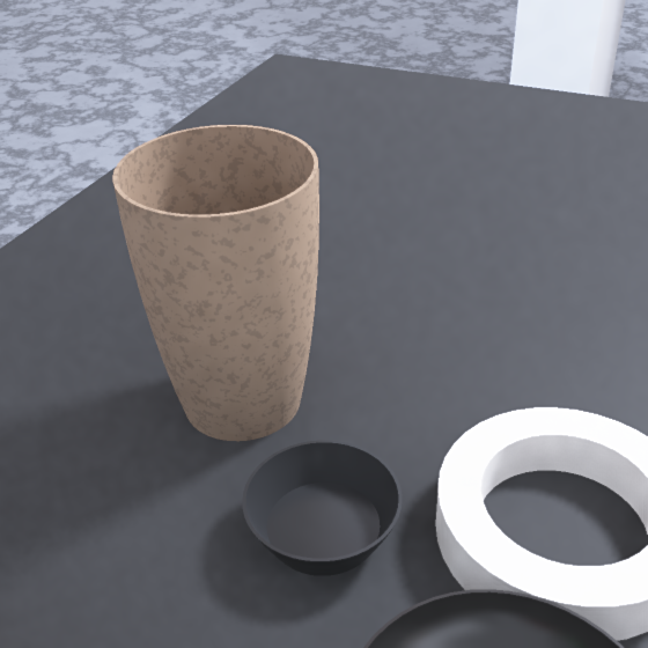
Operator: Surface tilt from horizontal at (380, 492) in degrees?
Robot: 65
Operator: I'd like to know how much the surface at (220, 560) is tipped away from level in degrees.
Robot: 0
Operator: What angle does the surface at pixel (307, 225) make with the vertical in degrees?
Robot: 2
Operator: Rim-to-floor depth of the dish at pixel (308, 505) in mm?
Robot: 19
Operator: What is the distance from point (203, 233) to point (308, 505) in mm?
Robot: 137
